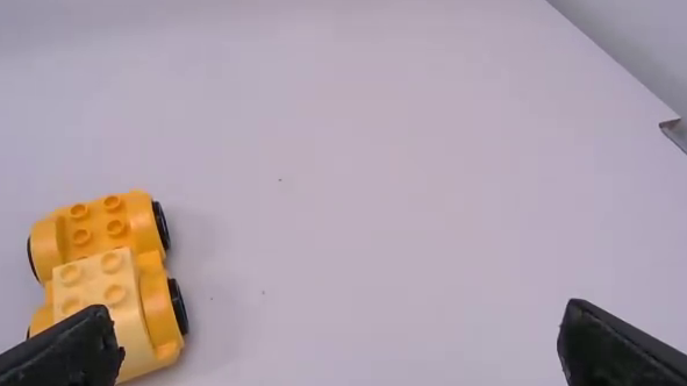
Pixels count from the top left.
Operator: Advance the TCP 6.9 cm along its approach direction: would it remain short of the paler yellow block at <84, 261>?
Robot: yes
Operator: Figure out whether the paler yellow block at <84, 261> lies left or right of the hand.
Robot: left
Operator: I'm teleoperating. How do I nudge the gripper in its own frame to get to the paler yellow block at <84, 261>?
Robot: left by 11.0 cm, down by 5.2 cm and forward by 8.7 cm
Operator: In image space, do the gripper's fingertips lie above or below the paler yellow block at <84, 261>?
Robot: below
